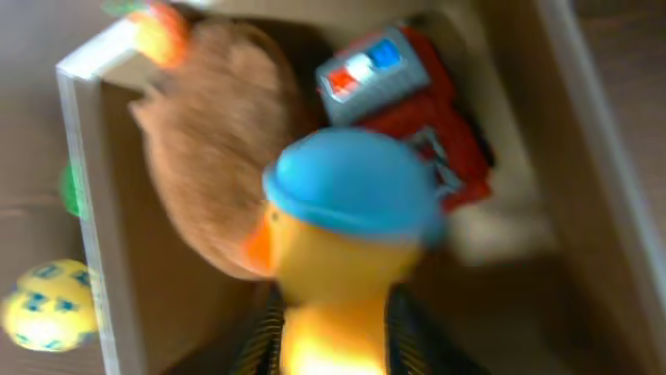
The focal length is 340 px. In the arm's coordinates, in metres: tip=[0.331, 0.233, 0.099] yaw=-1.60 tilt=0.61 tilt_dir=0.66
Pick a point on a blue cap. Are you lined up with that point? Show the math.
Blue cap: at (349, 225)
Spot straight below the gripper: (329, 310)
Offset right in the image ~ 0.007 m
Offset up in the image ~ 0.024 m
Image right, in the arm's axes = (cos(yaw), sin(yaw)) = (cos(-1.60), sin(-1.60)) = (-0.029, -1.000)
Image up, in the arm's axes = (-sin(yaw), cos(yaw)) = (1.000, -0.029)
Move = offset right * image right + offset up * image up = 0.007 * (-0.029, -1.000) + 0.024 * (1.000, -0.029) = (0.024, -0.008) m
New position = tip + move = (0.331, 0.233) + (0.024, -0.008) = (0.355, 0.225) m
Distance to move = sqrt(0.024**2 + (-0.008)**2) = 0.025 m
Lined up (within 0.02 m)? 0.025 >= 0.02, so no
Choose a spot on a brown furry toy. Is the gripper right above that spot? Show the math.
Brown furry toy: at (204, 168)
Spot straight below the gripper: (329, 310)
Offset right in the image ~ -0.053 m
Offset up in the image ~ 0.042 m
Image right, in the arm's axes = (cos(yaw), sin(yaw)) = (cos(-1.60), sin(-1.60)) = (-0.029, -1.000)
Image up, in the arm's axes = (-sin(yaw), cos(yaw)) = (1.000, -0.029)
Move = offset right * image right + offset up * image up = -0.053 * (-0.029, -1.000) + 0.042 * (1.000, -0.029) = (0.044, 0.052) m
New position = tip + move = (0.331, 0.233) + (0.044, 0.052) = (0.375, 0.285) m
Distance to move = sqrt(0.044**2 + 0.052**2) = 0.068 m
Lined up (within 0.02 m)? 0.068 >= 0.02, so no
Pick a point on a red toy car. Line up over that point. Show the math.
Red toy car: at (423, 115)
Spot straight below the gripper: (329, 310)
Offset right in the image ~ 0.020 m
Offset up in the image ~ 0.063 m
Image right, in the arm's axes = (cos(yaw), sin(yaw)) = (cos(-1.60), sin(-1.60)) = (-0.029, -1.000)
Image up, in the arm's axes = (-sin(yaw), cos(yaw)) = (1.000, -0.029)
Move = offset right * image right + offset up * image up = 0.020 * (-0.029, -1.000) + 0.063 * (1.000, -0.029) = (0.062, -0.022) m
New position = tip + move = (0.331, 0.233) + (0.062, -0.022) = (0.393, 0.211) m
Distance to move = sqrt(0.062**2 + (-0.022)**2) = 0.066 m
Lined up already (within 0.02 m)? 0.066 >= 0.02, so no
